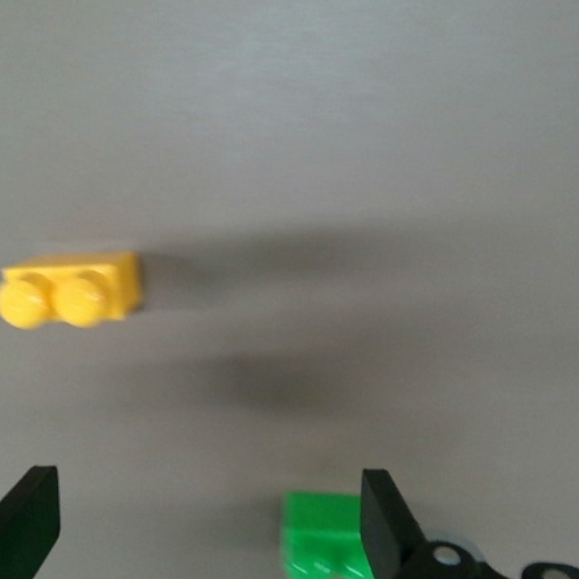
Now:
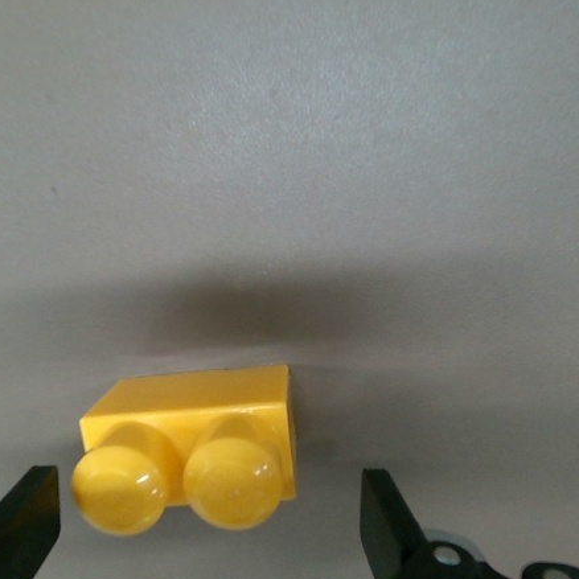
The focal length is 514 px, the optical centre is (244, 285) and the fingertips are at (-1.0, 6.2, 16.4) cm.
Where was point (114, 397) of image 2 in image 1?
[26, 261]
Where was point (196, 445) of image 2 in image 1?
[64, 283]
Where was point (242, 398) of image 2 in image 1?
[94, 262]
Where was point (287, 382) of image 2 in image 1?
[127, 259]
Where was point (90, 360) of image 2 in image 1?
[19, 245]
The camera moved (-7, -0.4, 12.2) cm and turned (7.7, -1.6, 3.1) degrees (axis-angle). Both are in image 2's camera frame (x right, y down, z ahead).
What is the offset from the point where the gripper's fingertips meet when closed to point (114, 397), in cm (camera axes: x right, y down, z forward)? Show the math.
Same point in image 1: (26, 261)
Lens distortion: small
Corrected for the turn = (26, 261) rotated by (-7.7, 1.6, -3.1) degrees = (43, 341)
Parallax in x = 43 − 114 = -71 px
Pixels from centre = 43 − 244 = -201 px
Depth = (focal length × move right − pixels from centre × move ahead) ÷ parallax = (514 × (-7) − (-201) × 12.2) ÷ (-71) = (-3598 − (-2452.2)) ÷ (-71) = -1145.8 ÷ (-71) = 16.1 cm
Right of the camera = (x − centre x) × depth ÷ focal length = (114 − 244) × 16.1 ÷ 514 = -4.1 cm
Down from the camera = (y − centre y) × depth ÷ focal length = (397 − 285) × 16.1 ÷ 514 = 3.5 cm
Offset = (right, down, depth) − fingertips = (-4.1, 3.5, 16.1) − (-1.0, 6.2, 16.4) = (-3.1, -2.7, -0.3) cm
Would closing now pinch that exact spot? no
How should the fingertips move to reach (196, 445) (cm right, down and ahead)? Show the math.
Same point in image 1: (64, 283)
Lens distortion: small
Corrected for the turn = (64, 283) rotated by (-7.7, 1.6, -3.1) degrees = (80, 362)
Parallax in x = 80 − 196 = -116 px
Pixels from centre = 80 − 244 = -164 px
Depth = (focal length × move right − pixels from centre × move ahead) ÷ parallax = (514 × (-7) − (-164) × 12.2) ÷ (-116) = (-3598 − (-2000.8)) ÷ (-116) = -1597.2 ÷ (-116) = 13.8 cm
Right of the camera = (x − centre x) × depth ÷ focal length = (196 − 244) × 13.8 ÷ 514 = -1.3 cm
Down from the camera = (y − centre y) × depth ÷ focal length = (445 − 285) × 13.8 ÷ 514 = 4.3 cm
Offset = (right, down, depth) − fingertips = (-1.3, 4.3, 13.8) − (-1.0, 6.2, 16.4) = (-0.3, -1.9, -2.6) cm
Would closing now pinch that exact spot? no
